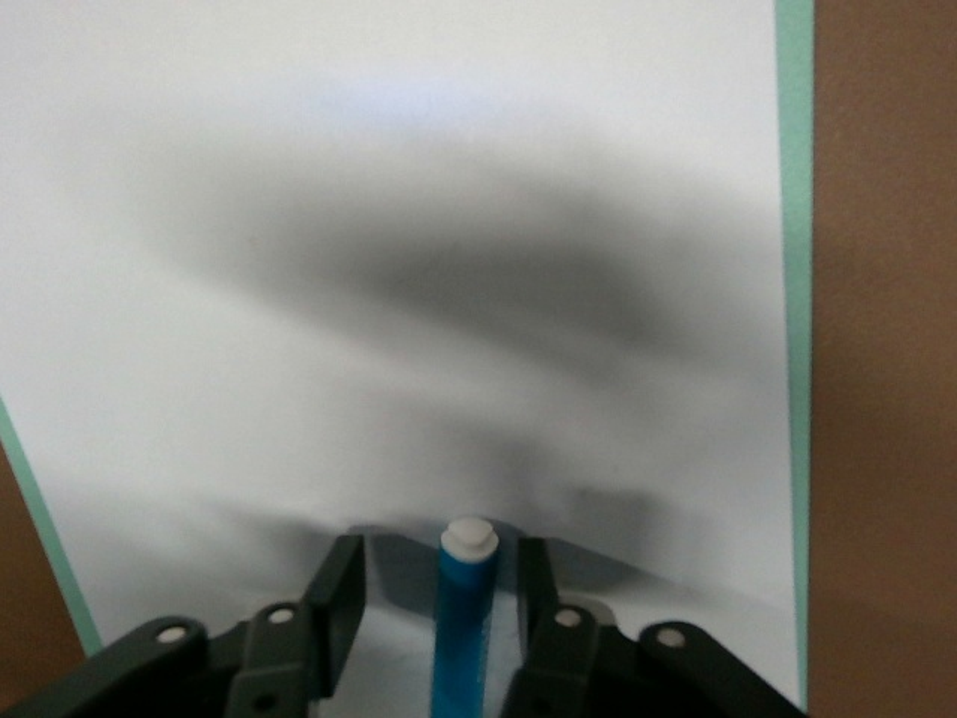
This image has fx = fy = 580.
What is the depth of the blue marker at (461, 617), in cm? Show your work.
True span: about 1.5 cm
Endpoints: (436, 616), (490, 619)
Span in pixels = sqrt((490 - 436)^2 + (619 - 616)^2) = 54 px
Depth = focal length * true span / span in pixels = 580 * 1.5 / 54 = 16.1 cm
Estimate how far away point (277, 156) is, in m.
0.137
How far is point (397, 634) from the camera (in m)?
0.171
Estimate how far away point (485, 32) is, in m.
0.126
